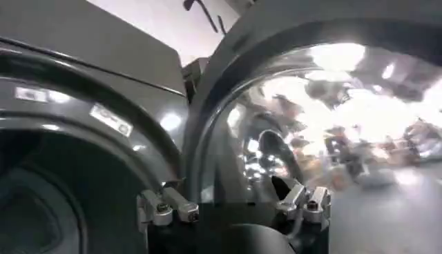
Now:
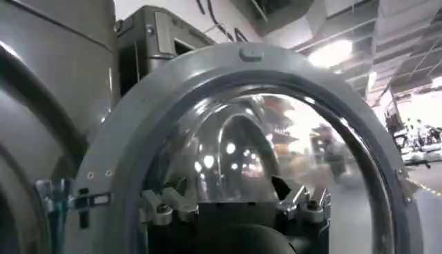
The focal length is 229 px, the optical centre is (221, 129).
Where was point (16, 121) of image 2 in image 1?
[151, 153]
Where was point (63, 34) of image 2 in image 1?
[163, 93]
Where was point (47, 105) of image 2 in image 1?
[163, 141]
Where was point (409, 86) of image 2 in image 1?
[423, 82]
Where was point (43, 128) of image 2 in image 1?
[162, 156]
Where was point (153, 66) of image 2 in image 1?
hidden
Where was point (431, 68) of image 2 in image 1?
out of view
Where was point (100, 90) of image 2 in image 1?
[184, 126]
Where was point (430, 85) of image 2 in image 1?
out of view
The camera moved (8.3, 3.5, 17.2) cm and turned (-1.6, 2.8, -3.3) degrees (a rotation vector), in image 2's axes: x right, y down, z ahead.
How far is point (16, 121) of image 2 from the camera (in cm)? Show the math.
Same point in image 1: (151, 153)
Lens distortion: small
Corrected for the turn = (151, 153) rotated by (1.6, -2.8, 3.3) degrees = (138, 142)
Disparity in x = 138 − 16 = 122 px
Pixels from centre = 138 − 221 = -83 px
Depth = (focal length × move right − pixels from centre × move ahead) ÷ disparity = (229 × 8.3 − (-83) × 17.2) ÷ 122 = (1900.7 − (-1427.6)) ÷ 122 = 3328.3 ÷ 122 = 27.3 cm
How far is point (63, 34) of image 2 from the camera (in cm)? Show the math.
Same point in image 1: (163, 93)
Lens distortion: small
Corrected for the turn = (163, 93) rotated by (1.6, -2.8, 3.3) degrees = (153, 82)
Disparity in x = 153 − 63 = 90 px
Pixels from centre = 153 − 221 = -68 px
Depth = (focal length × move right − pixels from centre × move ahead) ÷ disparity = (229 × 8.3 − (-68) × 17.2) ÷ 90 = (1900.7 − (-1169.6)) ÷ 90 = 3070.3 ÷ 90 = 34.1 cm
